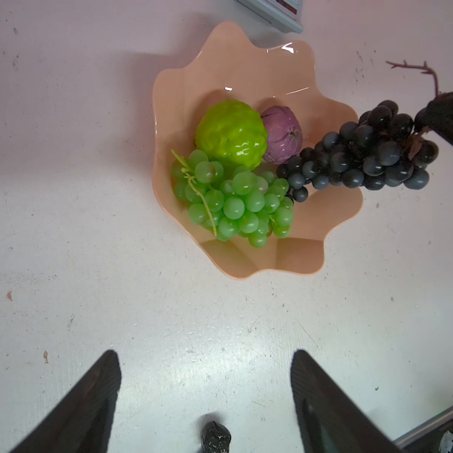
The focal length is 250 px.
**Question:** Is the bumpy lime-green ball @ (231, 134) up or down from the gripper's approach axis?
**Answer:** up

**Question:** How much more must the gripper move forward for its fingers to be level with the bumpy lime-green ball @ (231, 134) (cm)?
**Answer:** approx. 18.7 centimetres

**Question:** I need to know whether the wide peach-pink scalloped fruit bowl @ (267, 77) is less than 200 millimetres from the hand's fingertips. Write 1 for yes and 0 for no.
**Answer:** 0

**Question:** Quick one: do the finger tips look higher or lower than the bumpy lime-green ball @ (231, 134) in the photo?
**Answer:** lower

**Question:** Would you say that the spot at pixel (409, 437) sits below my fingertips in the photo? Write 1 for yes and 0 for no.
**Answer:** 1

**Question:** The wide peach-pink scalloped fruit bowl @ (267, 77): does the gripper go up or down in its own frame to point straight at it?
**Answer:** up

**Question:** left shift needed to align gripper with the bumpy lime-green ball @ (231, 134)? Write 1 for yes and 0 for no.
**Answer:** 0

